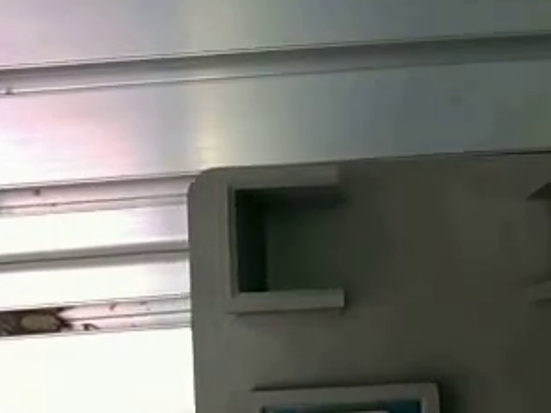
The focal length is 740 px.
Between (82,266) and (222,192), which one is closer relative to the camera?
(222,192)

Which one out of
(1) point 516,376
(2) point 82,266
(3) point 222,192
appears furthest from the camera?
(2) point 82,266

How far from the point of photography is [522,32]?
24.7 centimetres

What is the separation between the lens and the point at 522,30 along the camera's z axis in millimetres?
247

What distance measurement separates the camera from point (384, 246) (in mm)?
234

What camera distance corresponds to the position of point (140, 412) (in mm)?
238

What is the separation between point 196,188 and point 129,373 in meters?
0.06

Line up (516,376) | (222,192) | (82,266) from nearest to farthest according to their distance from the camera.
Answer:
(222,192) → (516,376) → (82,266)

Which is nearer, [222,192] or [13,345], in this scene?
[222,192]

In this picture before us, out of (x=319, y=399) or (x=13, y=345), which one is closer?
(x=319, y=399)

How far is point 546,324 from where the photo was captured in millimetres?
226

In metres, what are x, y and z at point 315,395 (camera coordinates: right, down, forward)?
(0.012, 0.057, 0.218)

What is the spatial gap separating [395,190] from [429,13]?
62 millimetres

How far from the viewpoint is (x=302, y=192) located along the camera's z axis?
0.699ft

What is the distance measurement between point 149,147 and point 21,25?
0.197 feet

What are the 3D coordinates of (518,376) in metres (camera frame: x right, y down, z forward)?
(0.077, 0.054, 0.225)

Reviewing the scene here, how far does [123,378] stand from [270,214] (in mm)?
71

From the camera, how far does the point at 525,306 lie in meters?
0.23

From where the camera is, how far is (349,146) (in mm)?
245

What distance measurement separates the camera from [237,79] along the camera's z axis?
0.25 m

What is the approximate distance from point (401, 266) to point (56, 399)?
119 millimetres

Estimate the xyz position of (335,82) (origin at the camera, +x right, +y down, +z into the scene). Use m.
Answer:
(0.020, -0.041, 0.248)

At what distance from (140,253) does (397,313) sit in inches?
3.39
